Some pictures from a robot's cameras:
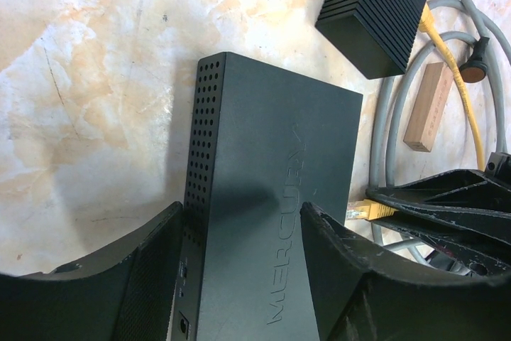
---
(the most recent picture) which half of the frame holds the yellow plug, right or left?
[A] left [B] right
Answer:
[B]
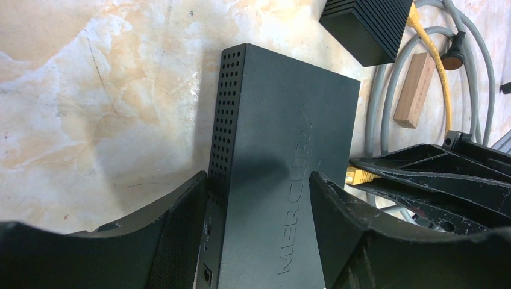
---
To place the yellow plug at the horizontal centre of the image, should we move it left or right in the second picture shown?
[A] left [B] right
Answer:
[A]
